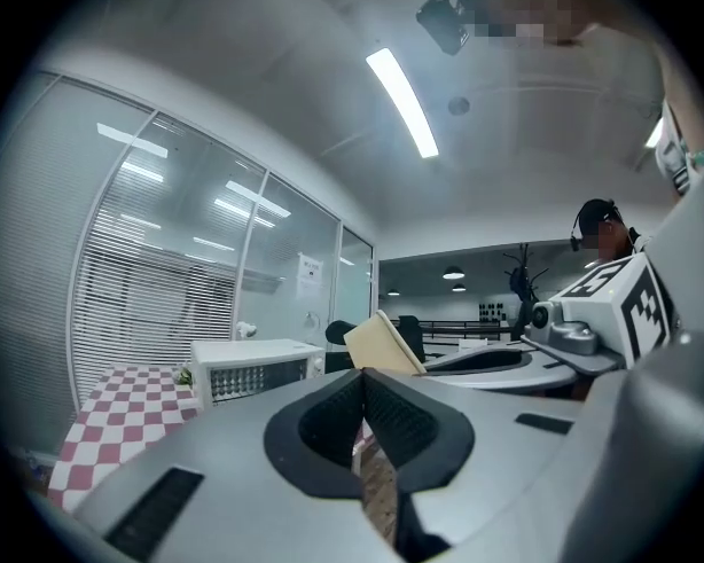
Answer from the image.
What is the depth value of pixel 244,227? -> 118 cm
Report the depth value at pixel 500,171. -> 177 cm
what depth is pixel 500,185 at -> 186 cm
